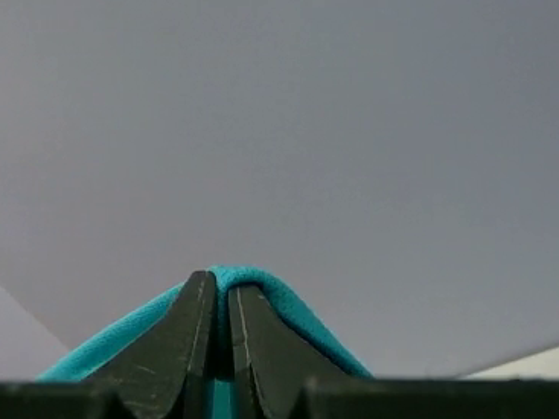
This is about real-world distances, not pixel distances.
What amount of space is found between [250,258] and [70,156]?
0.992 ft

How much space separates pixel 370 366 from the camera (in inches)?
38.25

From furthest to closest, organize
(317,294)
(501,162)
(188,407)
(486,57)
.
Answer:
(317,294)
(501,162)
(486,57)
(188,407)

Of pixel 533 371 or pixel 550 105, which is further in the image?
pixel 533 371

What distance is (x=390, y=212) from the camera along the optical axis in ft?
2.633

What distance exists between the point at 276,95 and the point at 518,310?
44.7 cm

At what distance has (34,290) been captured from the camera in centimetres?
102.9

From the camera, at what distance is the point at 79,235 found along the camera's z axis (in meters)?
0.933

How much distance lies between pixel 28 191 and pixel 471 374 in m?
0.733

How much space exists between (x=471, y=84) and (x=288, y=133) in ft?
0.724

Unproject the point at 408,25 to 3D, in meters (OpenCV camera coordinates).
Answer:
(0.140, -0.201, 0.664)

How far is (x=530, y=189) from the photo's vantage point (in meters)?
0.748

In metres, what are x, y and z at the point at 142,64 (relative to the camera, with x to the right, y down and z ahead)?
(-0.174, -0.184, 0.745)

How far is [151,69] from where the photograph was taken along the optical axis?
74.6cm

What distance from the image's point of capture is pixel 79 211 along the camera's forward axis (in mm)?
903

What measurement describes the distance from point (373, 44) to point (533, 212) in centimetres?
29.1

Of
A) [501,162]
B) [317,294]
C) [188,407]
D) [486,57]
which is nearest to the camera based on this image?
[188,407]

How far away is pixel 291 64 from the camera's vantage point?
2.337ft

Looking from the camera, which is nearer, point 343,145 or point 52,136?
point 343,145

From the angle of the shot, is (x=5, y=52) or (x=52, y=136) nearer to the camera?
(x=5, y=52)

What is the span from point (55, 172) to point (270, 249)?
0.339m

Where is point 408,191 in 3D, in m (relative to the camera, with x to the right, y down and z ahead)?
(0.163, -0.024, 0.780)

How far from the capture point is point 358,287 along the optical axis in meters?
0.884
